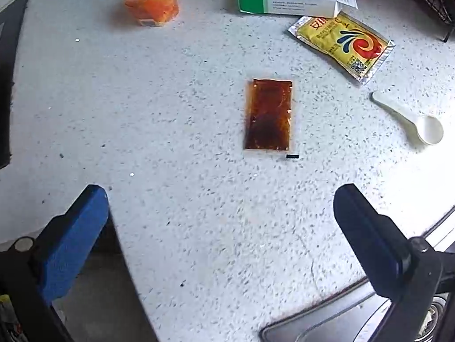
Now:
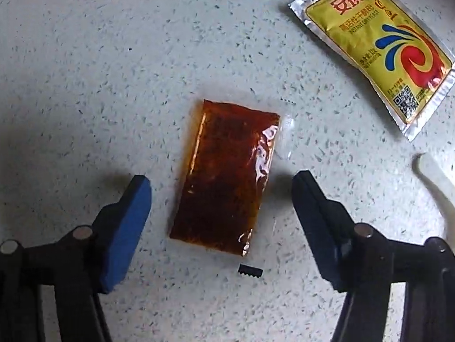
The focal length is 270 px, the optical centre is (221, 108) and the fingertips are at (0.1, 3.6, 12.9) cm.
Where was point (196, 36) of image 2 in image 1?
[241, 51]
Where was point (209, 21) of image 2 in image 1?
[247, 43]
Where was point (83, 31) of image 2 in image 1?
[170, 55]
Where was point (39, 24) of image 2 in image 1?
[132, 53]
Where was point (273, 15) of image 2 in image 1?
[280, 36]
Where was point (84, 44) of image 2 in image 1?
[173, 62]
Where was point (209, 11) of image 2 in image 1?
[246, 38]
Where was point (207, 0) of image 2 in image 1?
[244, 32]
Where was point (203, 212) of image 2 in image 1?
[261, 132]
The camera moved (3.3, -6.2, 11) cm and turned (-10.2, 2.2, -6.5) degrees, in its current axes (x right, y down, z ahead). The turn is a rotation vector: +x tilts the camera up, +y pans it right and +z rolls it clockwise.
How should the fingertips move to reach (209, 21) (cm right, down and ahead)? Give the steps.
Same point in image 1: (247, 43)
Lens distortion: too large to triangulate
Depth ≈ 14.0 cm
Right of the camera ≈ -0.7 cm
Down from the camera ≈ -4.7 cm
From the fingertips = (right, down, depth) - fingertips = (-0.7, -4.7, 14.0) - (0.1, 3.6, 12.9) = (-0.8, -8.3, 1.1) cm
Would closing now pinch that exact spot? no
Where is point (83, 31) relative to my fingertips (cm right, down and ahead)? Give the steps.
Same point in image 1: (170, 55)
Lens distortion: too large to triangulate
Depth ≈ 14.8 cm
Right of the camera ≈ -8.6 cm
Down from the camera ≈ -4.8 cm
From the fingertips = (right, down, depth) - fingertips = (-8.6, -4.8, 14.8) - (0.1, 3.6, 12.9) = (-8.7, -8.4, 1.9) cm
Would closing now pinch that exact spot? no
